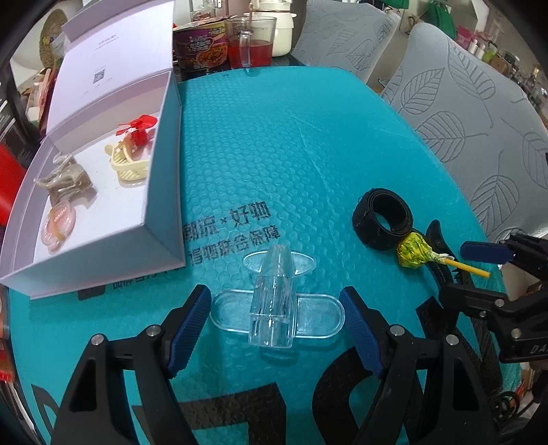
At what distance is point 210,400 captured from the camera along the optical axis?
0.316ft

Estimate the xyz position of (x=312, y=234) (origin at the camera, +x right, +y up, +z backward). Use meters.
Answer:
(0.029, -0.002, -0.150)

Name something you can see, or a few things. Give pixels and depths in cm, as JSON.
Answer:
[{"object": "open white cardboard box", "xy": [161, 218], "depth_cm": 11.0}, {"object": "teal bubble-wrap mat", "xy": [274, 154], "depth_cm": 18.4}]

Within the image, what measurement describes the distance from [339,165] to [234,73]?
9.08 inches

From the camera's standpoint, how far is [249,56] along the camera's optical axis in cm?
23.0

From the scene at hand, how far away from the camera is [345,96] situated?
23.6 centimetres

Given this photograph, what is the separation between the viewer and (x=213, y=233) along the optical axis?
148 millimetres

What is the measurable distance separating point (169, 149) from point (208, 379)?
0.17 meters

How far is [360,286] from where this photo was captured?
0.441ft

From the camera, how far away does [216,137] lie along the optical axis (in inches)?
7.62

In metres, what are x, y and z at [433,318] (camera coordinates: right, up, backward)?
(0.129, -0.070, -0.122)

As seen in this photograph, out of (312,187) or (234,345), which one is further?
(312,187)

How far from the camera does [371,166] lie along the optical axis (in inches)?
7.22

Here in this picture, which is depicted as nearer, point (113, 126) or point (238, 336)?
point (238, 336)

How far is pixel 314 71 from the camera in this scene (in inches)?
10.38

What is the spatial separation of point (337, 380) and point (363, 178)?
0.17 m

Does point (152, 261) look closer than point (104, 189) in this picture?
Yes

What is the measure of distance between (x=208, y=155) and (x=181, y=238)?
0.09 meters
